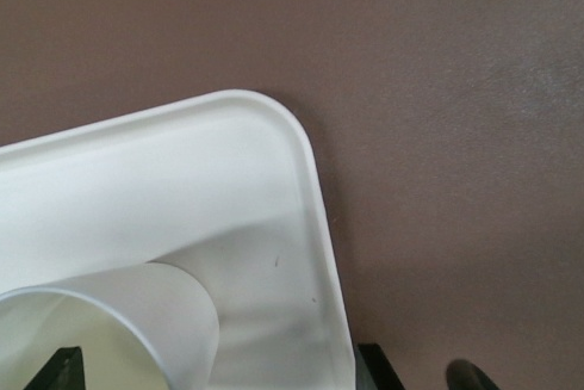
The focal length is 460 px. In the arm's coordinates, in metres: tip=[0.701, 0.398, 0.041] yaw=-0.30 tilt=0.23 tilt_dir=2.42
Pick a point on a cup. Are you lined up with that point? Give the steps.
Cup: at (104, 339)
Going straight down, the gripper lands at: (219, 352)
Gap right in the image ~ -0.062 m
Gap up in the image ~ -0.010 m (measured parallel to the ground, though from here the point appears above the landing spot)
Image right, in the arm's axes = (cos(yaw), sin(yaw)) = (cos(-0.30), sin(-0.30)) = (0.955, -0.296)
Image up, in the arm's axes = (-sin(yaw), cos(yaw)) = (0.296, 0.955)
Move = gap right * image right + gap up * image up = -0.062 * (0.955, -0.296) + (-0.010) * (0.296, 0.955) = (-0.062, 0.009) m
Goal = tip + move = (0.701, 0.398) + (-0.062, 0.009) = (0.639, 0.407) m
Length of the move = sqrt((-0.062)**2 + 0.009**2) = 0.063 m
Lined up (within 0.02 m)? 0.063 >= 0.02, so no
